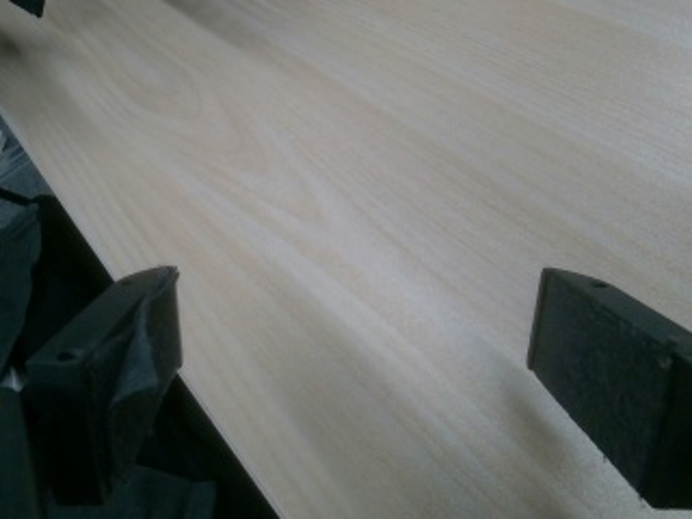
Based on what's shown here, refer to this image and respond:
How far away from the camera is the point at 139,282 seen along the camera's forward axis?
86 mm

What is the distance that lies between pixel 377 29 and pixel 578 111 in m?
0.086

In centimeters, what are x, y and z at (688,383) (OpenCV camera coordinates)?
(4.5, 1.6, 6.5)

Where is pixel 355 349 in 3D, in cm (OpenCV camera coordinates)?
(0.2, 2.5, 12.9)

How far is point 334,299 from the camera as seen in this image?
0.137 m

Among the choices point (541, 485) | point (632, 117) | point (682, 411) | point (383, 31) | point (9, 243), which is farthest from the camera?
point (9, 243)

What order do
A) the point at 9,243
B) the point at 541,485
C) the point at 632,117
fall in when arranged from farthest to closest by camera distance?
the point at 9,243
the point at 632,117
the point at 541,485

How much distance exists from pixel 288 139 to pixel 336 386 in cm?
9.3

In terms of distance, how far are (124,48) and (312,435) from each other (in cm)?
20.3

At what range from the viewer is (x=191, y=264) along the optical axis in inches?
5.95

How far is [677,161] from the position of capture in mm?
143

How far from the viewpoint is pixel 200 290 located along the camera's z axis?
146 millimetres

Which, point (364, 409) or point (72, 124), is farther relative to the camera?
point (72, 124)

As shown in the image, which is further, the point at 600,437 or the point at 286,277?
the point at 286,277

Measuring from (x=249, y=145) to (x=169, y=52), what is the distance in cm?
7.9

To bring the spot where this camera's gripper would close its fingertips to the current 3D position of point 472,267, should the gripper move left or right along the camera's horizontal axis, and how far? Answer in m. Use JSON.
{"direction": "right", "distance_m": 0.035}

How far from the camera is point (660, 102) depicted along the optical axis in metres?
0.154

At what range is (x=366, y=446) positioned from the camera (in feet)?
0.381

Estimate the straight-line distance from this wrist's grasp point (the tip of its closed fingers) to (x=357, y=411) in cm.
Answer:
3.2

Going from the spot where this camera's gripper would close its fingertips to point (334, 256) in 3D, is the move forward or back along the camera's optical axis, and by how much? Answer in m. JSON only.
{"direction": "forward", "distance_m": 0.032}

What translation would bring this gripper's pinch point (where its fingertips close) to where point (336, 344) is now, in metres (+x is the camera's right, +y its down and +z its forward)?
(-0.003, 0.015, 0.018)

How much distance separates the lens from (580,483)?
106mm

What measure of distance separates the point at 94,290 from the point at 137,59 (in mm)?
121

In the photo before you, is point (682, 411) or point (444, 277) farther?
point (444, 277)

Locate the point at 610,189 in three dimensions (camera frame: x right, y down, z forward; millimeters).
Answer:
(76, -20, 142)

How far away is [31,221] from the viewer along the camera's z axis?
26.3cm

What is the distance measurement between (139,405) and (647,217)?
0.136 meters
